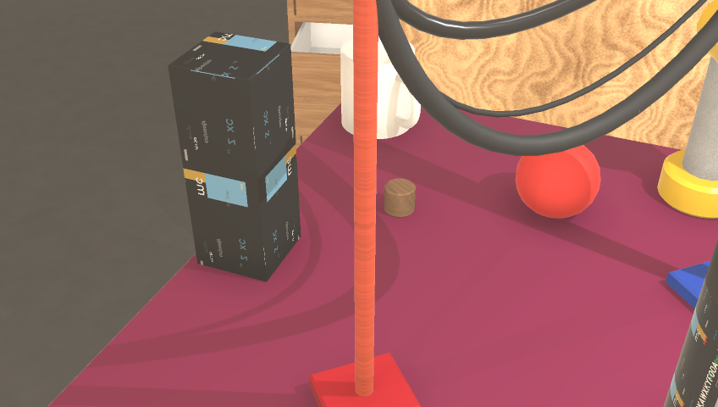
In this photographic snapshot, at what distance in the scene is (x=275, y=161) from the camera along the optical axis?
2.146 feet

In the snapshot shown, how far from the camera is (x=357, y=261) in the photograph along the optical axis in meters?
0.50

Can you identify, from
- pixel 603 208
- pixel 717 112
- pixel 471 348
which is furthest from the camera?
pixel 603 208

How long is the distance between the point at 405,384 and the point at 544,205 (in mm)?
251

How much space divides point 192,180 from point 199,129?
0.05 m

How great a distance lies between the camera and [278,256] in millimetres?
702

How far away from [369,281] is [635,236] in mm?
350

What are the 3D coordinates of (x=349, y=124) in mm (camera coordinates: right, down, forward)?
(-11, -90, 901)

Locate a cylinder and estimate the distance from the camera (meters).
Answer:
(400,197), 0.756 meters

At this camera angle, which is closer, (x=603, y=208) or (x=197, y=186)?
(x=197, y=186)

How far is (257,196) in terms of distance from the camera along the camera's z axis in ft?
2.10

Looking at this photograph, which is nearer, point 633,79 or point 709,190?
point 709,190

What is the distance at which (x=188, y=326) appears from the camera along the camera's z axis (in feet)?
2.12

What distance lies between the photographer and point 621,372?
0.60 m

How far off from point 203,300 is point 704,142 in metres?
0.48

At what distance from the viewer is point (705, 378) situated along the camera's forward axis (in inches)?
17.95

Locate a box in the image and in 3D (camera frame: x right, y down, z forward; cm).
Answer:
[239, 151], at (-9.4, -4.1, 62.1)

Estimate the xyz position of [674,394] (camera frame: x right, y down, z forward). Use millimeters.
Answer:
(197, 119, 494)

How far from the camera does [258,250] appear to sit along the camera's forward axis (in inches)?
26.47
